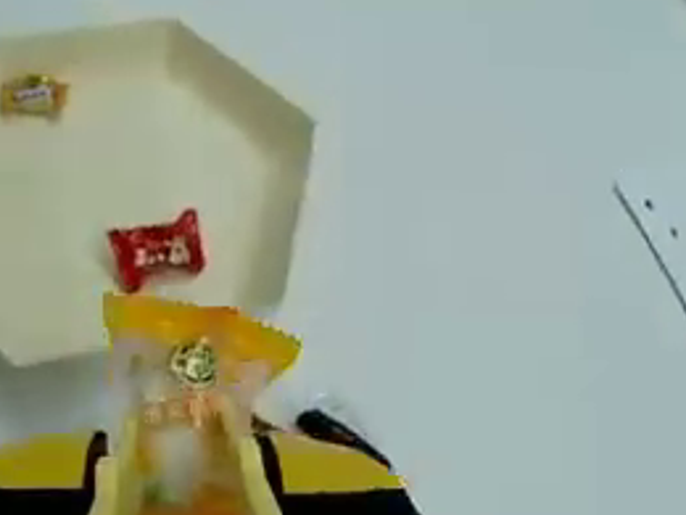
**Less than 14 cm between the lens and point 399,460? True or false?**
false

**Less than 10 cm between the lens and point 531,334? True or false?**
false

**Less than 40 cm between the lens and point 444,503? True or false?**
true

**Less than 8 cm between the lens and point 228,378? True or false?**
false

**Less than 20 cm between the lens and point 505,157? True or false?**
false

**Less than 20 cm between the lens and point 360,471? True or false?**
true

